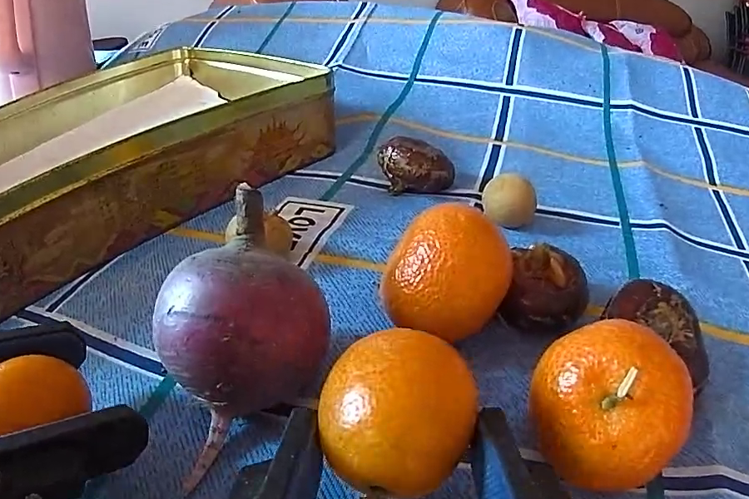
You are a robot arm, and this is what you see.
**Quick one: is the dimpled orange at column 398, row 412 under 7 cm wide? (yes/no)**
Yes

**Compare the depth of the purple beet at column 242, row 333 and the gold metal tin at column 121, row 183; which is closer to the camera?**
The purple beet

